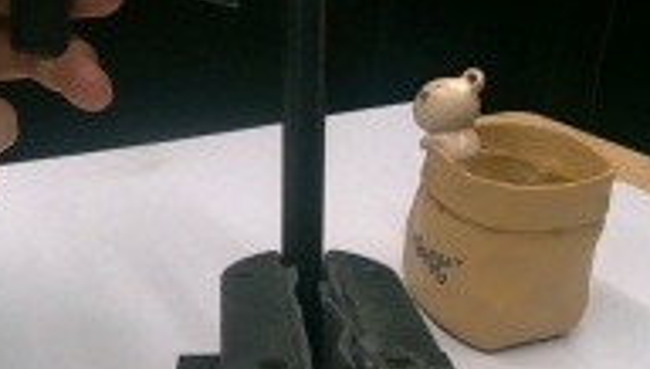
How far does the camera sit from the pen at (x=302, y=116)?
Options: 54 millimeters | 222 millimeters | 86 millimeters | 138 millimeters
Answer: 86 millimeters
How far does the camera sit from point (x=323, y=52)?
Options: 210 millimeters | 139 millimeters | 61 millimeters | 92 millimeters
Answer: 92 millimeters
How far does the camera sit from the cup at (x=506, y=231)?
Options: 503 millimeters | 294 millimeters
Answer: 294 millimeters
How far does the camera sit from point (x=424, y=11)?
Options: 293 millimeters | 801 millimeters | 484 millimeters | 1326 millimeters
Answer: 1326 millimeters
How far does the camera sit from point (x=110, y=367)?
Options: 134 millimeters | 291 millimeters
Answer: 291 millimeters
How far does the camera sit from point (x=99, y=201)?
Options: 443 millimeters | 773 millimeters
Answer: 443 millimeters
